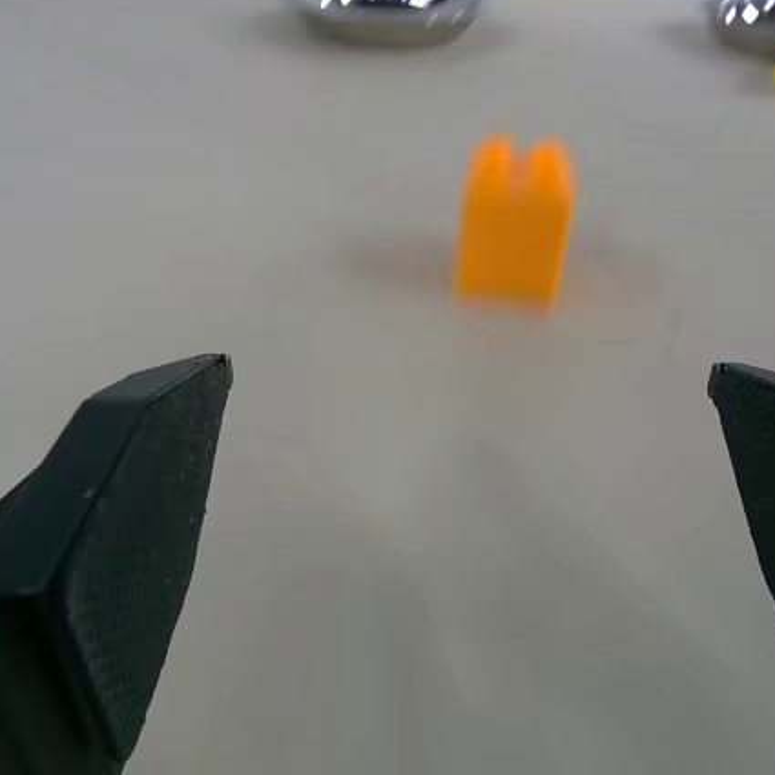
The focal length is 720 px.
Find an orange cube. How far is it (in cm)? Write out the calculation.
Location: (513, 219)
Endpoints: (504, 302), (524, 151)
Apparent size = sqrt((524 - 504)**2 + (302 - 151)**2) = 152 px
Physical size ~ 5.1 cm
Distance = focal length * physical size / apparent size = 720 * 5.1 / 152 = 24.2 cm
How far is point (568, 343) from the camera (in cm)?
21.2
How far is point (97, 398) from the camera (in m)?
0.076
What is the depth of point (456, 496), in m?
0.161
